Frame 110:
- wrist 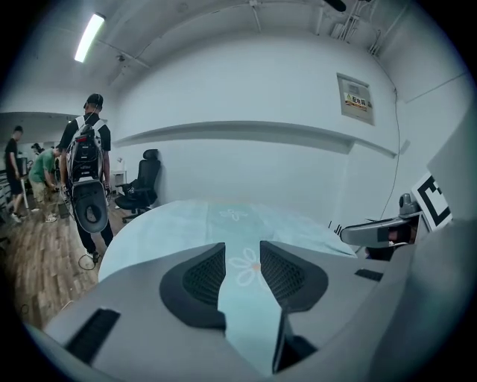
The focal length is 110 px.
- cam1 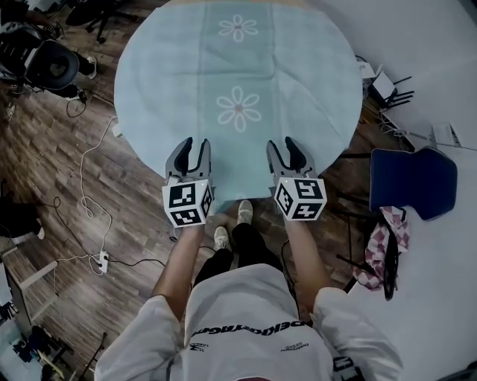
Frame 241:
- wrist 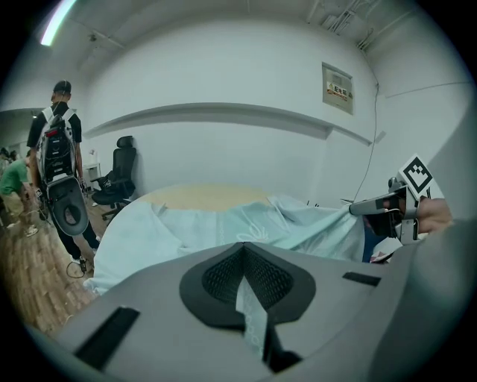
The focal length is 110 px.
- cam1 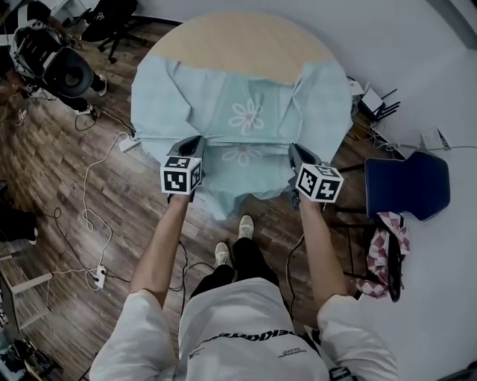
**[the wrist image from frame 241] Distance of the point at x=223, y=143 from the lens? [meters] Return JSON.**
{"value_m": 1.166}

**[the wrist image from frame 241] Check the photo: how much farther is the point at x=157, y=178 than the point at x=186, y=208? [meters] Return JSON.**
{"value_m": 0.869}

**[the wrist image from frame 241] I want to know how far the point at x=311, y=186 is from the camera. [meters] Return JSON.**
{"value_m": 1.244}

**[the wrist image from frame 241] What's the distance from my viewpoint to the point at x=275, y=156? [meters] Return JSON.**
{"value_m": 1.172}

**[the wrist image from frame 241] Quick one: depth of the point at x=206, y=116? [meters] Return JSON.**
{"value_m": 1.082}

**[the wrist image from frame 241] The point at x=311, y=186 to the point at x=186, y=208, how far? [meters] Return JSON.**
{"value_m": 1.353}

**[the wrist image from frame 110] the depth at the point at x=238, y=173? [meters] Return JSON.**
{"value_m": 1.252}

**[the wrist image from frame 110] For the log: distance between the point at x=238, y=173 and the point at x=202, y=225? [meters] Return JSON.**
{"value_m": 0.874}

